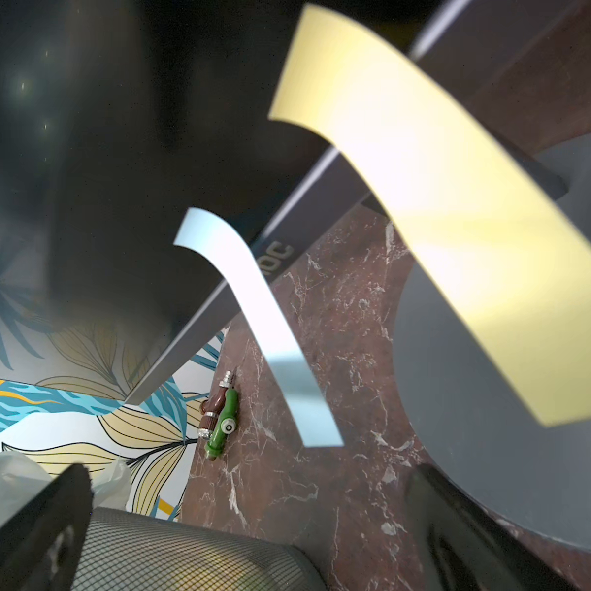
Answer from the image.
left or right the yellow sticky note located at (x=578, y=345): right
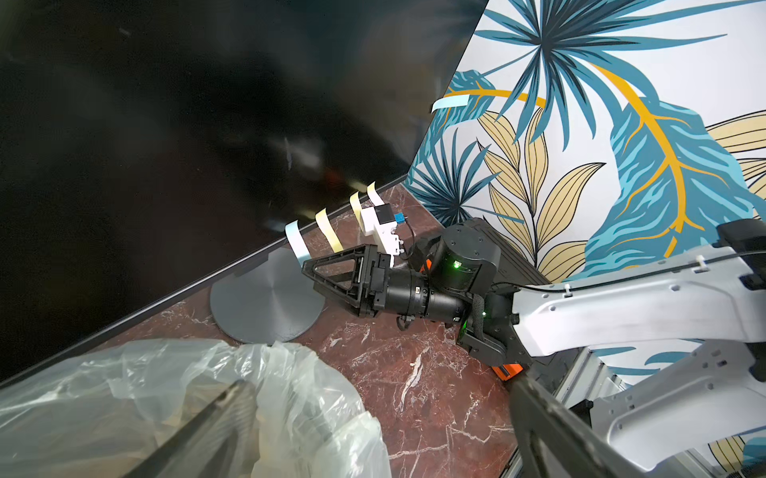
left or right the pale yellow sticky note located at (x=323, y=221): left
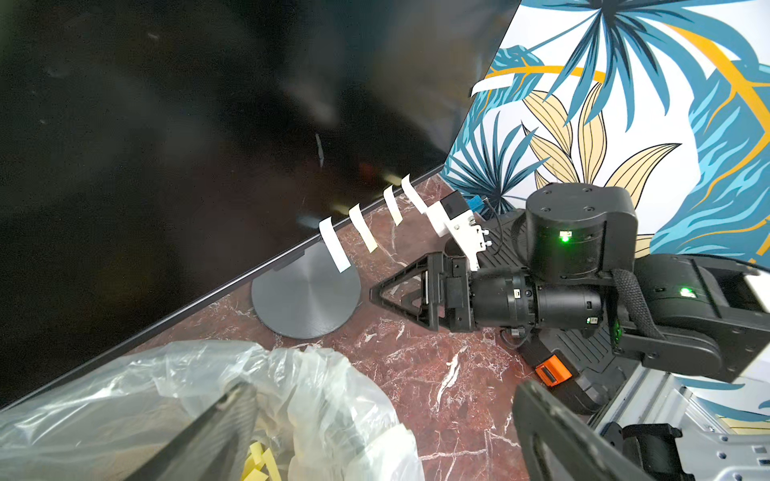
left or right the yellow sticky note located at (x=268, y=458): left
